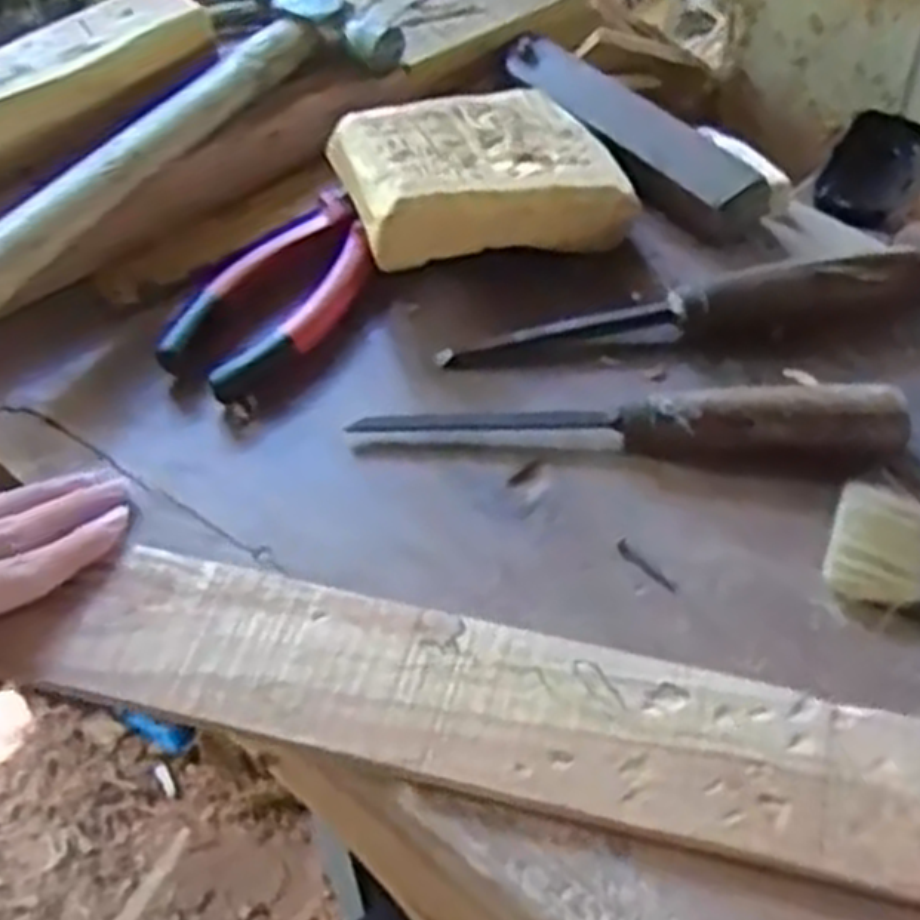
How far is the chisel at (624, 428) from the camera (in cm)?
51.6
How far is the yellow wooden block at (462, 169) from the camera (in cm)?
61.4
